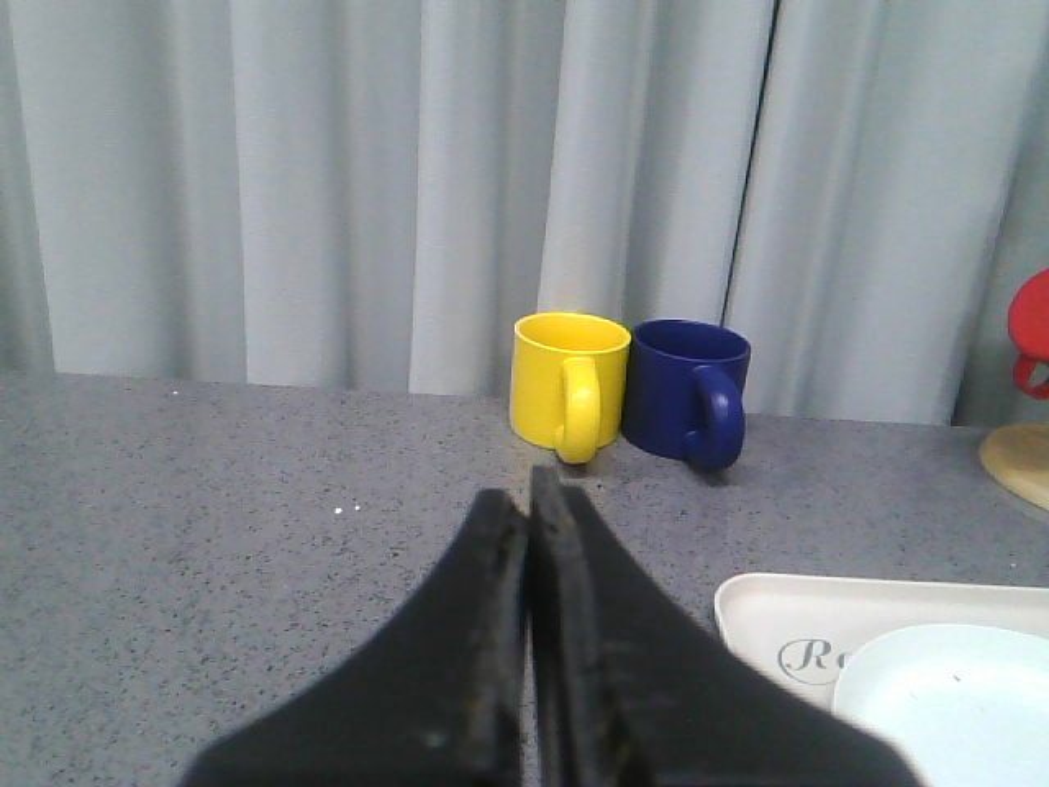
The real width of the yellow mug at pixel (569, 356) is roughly 84 mm.
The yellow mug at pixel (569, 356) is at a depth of 572 mm.
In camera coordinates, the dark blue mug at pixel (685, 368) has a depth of 571 mm.
